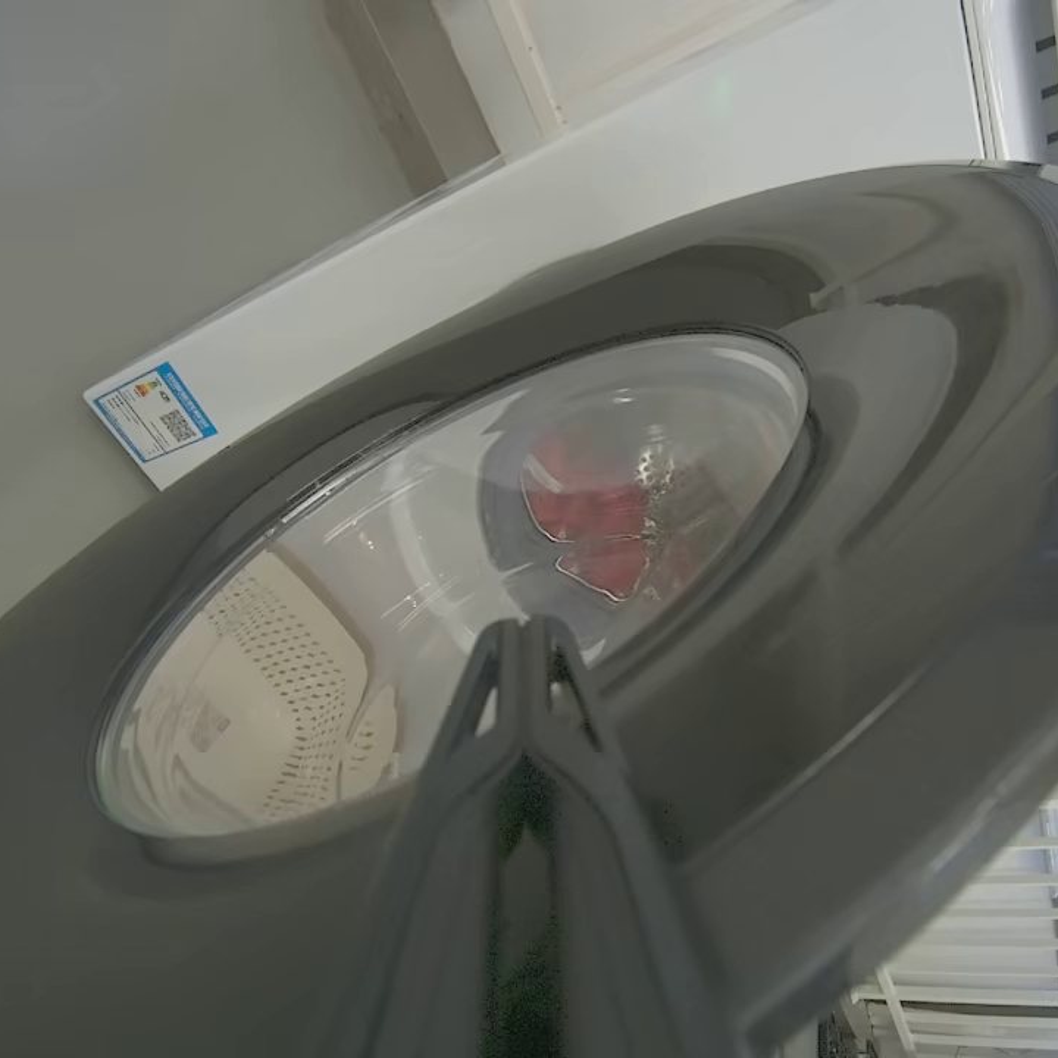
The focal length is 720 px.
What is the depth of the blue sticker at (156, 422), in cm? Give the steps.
Physical size ≈ 6.7 cm
Edge pixels: (134, 377), (171, 452)
Size in the image = √((171 − 134)² + (452 − 377)²) = 84 px
Distance from the camera = focal length × physical size ÷ size in the image = 720 × 6.7 ÷ 84 = 57.4 cm
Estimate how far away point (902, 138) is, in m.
0.33
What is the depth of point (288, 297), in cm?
48.6
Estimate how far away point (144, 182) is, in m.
0.71
